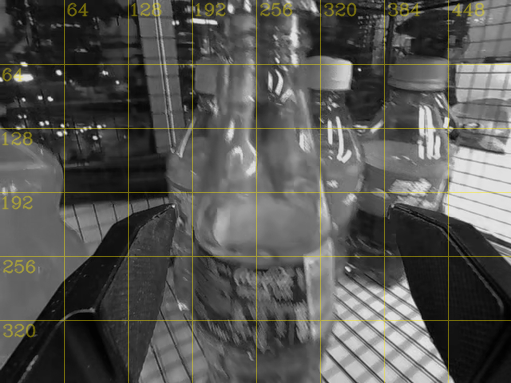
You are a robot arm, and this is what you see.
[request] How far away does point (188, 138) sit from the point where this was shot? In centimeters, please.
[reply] 19.3
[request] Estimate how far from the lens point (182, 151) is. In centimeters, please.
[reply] 19.5
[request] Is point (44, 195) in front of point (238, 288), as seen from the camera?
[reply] no
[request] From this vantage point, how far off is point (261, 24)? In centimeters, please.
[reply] 9.6
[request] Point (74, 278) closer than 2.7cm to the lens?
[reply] no
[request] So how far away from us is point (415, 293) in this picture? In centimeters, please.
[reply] 8.7
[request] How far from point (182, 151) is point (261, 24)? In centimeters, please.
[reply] 11.2
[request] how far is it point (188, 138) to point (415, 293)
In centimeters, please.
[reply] 14.9
